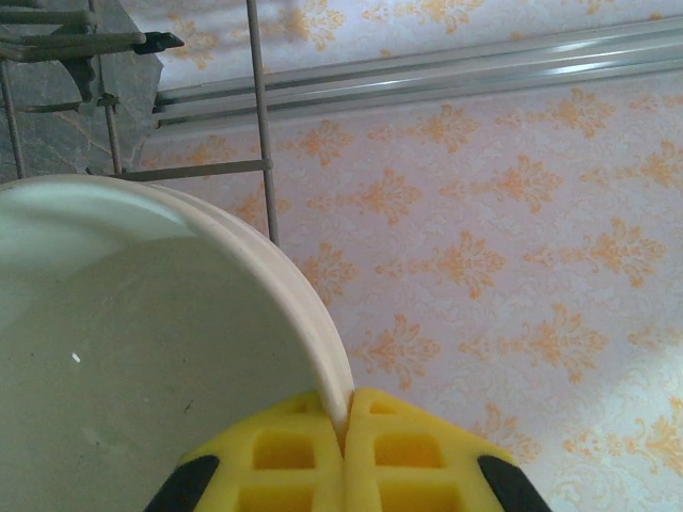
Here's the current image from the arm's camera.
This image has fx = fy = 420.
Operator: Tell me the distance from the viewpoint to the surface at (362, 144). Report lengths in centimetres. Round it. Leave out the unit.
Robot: 42
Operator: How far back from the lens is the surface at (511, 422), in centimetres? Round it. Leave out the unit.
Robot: 30
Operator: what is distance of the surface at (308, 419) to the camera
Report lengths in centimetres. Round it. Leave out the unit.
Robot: 8
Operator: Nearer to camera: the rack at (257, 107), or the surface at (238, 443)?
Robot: surface at (238, 443)
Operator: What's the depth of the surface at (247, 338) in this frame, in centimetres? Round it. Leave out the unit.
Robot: 11
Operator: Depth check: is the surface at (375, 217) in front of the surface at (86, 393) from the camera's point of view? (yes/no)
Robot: no
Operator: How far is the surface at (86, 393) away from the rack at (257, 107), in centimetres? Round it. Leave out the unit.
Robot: 36
